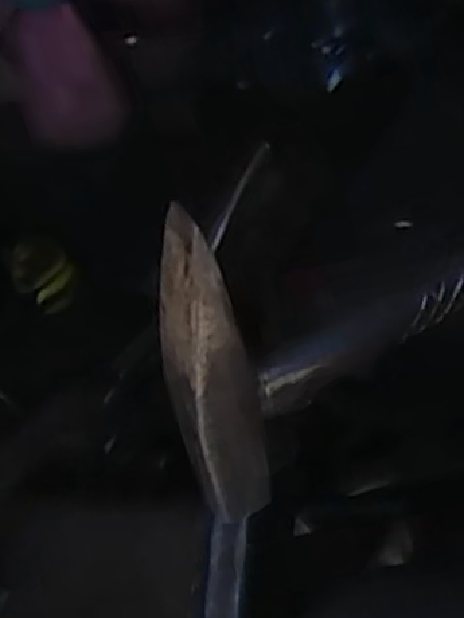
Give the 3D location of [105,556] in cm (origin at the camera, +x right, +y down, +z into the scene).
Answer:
(-5.3, 10.6, 35.1)

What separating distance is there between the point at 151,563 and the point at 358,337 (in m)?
0.50

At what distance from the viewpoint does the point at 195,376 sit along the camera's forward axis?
0.713 ft

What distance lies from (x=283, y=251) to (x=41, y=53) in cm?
26.4

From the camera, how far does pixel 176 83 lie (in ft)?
3.07

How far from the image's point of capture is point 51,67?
72.3 centimetres

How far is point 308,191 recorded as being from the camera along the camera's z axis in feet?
2.56

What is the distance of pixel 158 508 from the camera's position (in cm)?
35.6

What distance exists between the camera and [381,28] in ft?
2.87

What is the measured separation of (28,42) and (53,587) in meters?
0.49

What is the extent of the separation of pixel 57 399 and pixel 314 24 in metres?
0.51

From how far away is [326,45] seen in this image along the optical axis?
37.09 inches

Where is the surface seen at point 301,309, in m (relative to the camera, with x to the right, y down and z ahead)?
(0.069, 0.001, 0.789)

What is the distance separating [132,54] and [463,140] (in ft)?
1.14

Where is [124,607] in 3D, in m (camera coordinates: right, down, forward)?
(-0.044, 0.124, 0.337)

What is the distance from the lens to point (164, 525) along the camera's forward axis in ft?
1.16

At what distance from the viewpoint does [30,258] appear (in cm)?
74.9

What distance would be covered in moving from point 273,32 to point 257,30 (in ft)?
0.06
